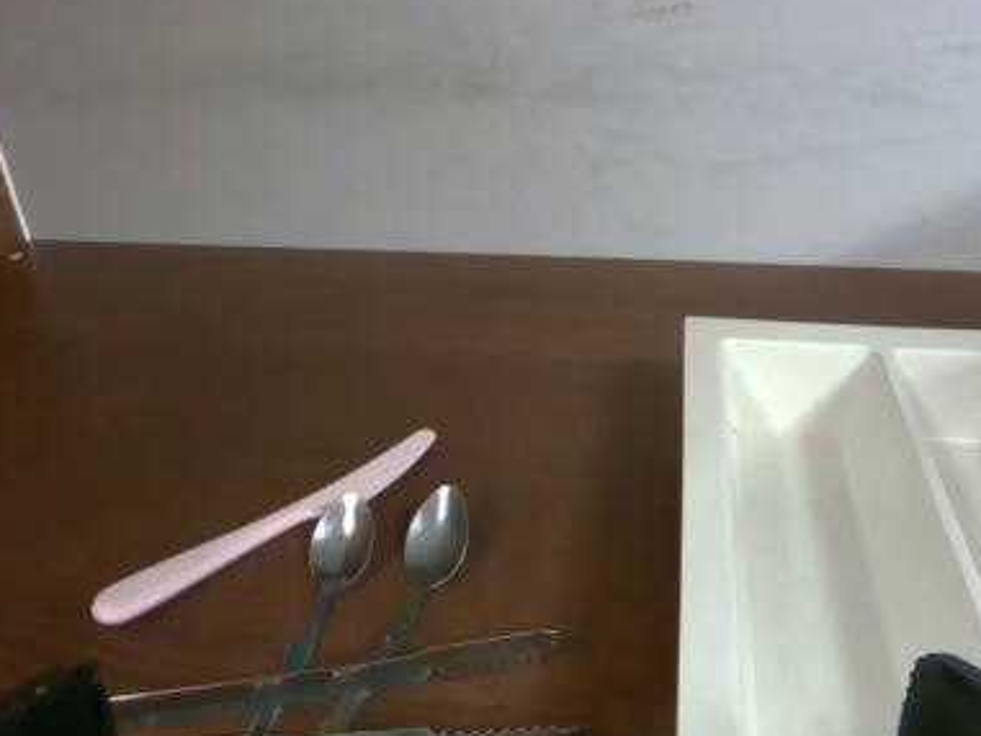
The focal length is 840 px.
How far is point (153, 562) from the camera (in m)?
0.364
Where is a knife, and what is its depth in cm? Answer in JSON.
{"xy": [140, 590], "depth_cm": 34.6}
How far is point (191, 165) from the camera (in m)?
0.638
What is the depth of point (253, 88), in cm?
59.7
